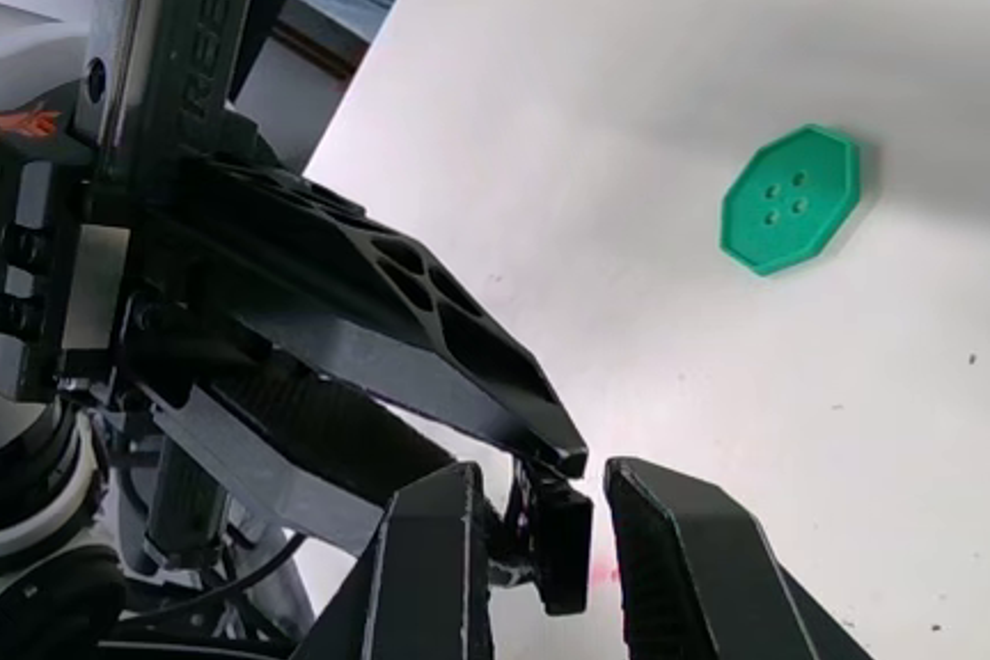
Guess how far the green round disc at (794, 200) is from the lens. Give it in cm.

approx. 26.3 cm

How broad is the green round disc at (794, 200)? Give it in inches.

approx. 1.8 in

